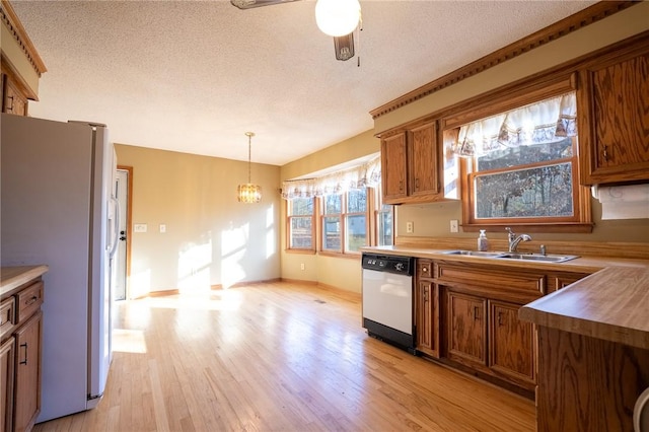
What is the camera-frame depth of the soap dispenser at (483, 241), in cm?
248.6
